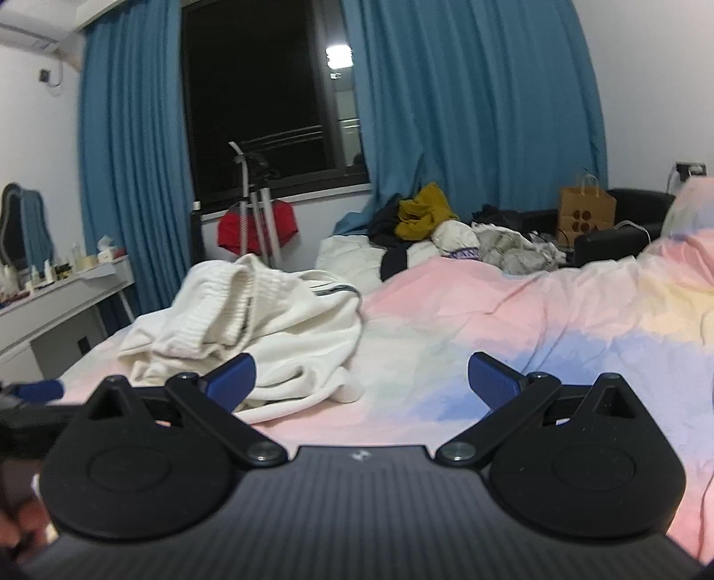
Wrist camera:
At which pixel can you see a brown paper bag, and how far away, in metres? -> 585,210, 1.38m
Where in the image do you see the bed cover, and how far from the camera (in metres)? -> 513,312, 0.49m
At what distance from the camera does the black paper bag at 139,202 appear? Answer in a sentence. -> This photo doesn't show any black paper bag.
